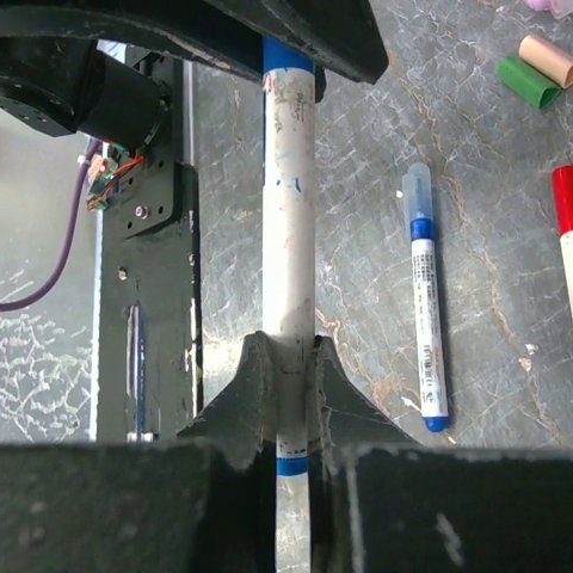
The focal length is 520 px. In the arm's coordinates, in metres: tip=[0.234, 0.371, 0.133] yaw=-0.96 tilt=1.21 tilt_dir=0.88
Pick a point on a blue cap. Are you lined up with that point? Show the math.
Blue cap: pixel (436, 423)
Where the gripper would land if it went straight down: (442, 372)
Gap right in the picture ≈ -0.004 m
Gap up in the picture ≈ -0.024 m
Picture right, in the arm's axes = (cos(yaw), sin(yaw)) = (cos(-0.96), sin(-0.96)) = (0.574, -0.819)
Picture up, in the arm's axes = (-sin(yaw), cos(yaw)) = (0.819, 0.574)
Move = gap right · picture right + gap up · picture up = -0.004 · (0.574, -0.819) + (-0.024) · (0.819, 0.574) = (-0.022, -0.011) m
New position = tip + move = (0.234, 0.371) + (-0.022, -0.011) = (0.212, 0.360) m
Length of the move = √((-0.022)² + (-0.011)²) = 0.025 m
Lined up (within 0.02 m)? 0.025 ≥ 0.02, so no
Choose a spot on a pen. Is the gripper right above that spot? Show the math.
Pen: pixel (418, 178)
Where the gripper would land if it went straight down: (442, 372)
Gap right in the picture ≈ -0.006 m
Gap up in the picture ≈ 0.101 m
Picture right, in the arm's axes = (cos(yaw), sin(yaw)) = (cos(-0.96), sin(-0.96)) = (0.574, -0.819)
Picture up, in the arm's axes = (-sin(yaw), cos(yaw)) = (0.819, 0.574)
Move = gap right · picture right + gap up · picture up = -0.006 · (0.574, -0.819) + 0.101 · (0.819, 0.574) = (0.079, 0.063) m
New position = tip + move = (0.234, 0.371) + (0.079, 0.063) = (0.313, 0.434) m
Length of the move = √(0.079² + 0.063²) = 0.101 m
Lined up (within 0.02 m)? 0.101 ≥ 0.02, so no
